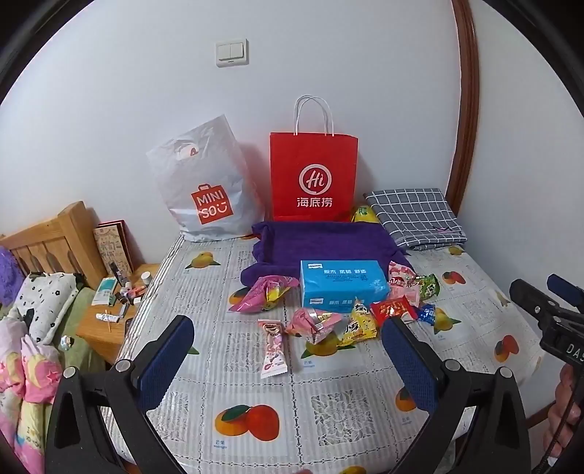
Query: Relative to the white plastic bag at (204, 182), is the camera's pointing error a leftward one? Return JSON.
Result: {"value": "no"}
Query: If a robot planned a grasp for the pink pouch at (264, 294) assuming it was the size of the white plastic bag at (204, 182), would it overestimate or underestimate the object's width? Return JSON.
Result: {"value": "overestimate"}
